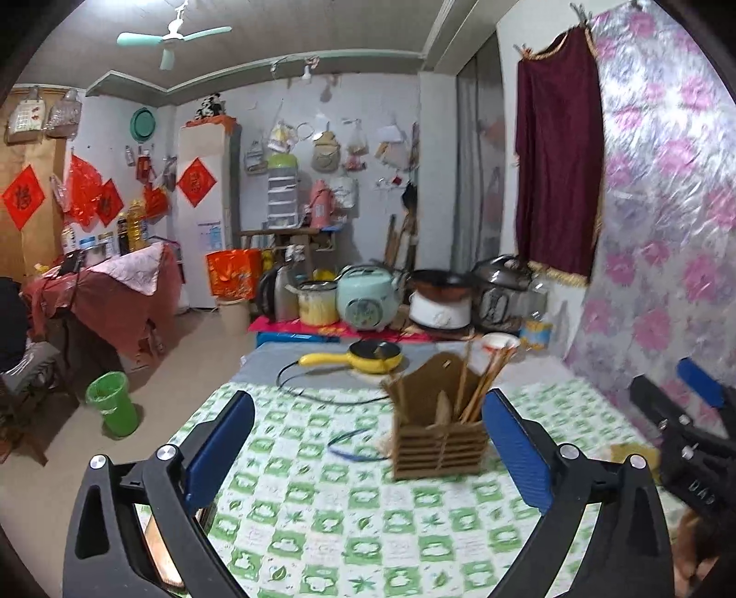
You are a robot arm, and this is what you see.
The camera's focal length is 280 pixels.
The depth of the point at (421, 292) exceeds that of the point at (251, 375) by 24.5 cm.
The depth of the point at (389, 230) is 239.5 cm.
The camera sees the point at (147, 404) at a depth of 112.3 cm.
The distance from the camera to the point at (298, 292) is 98.8 cm.
The estimated distance from the point at (147, 404) to the point at (354, 513) is 144.8 cm.
